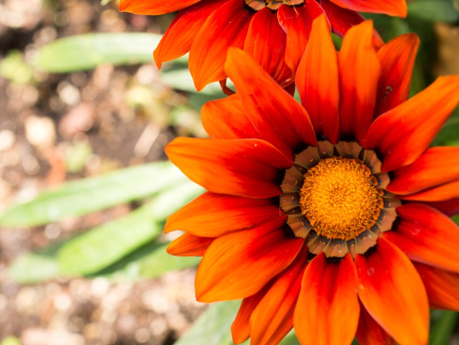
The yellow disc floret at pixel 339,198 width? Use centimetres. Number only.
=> 1.9
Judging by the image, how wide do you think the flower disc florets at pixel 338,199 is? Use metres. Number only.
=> 0.027
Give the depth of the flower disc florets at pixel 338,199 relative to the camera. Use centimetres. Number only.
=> 18.5
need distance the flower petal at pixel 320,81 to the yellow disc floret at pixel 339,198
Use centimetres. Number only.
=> 2.9
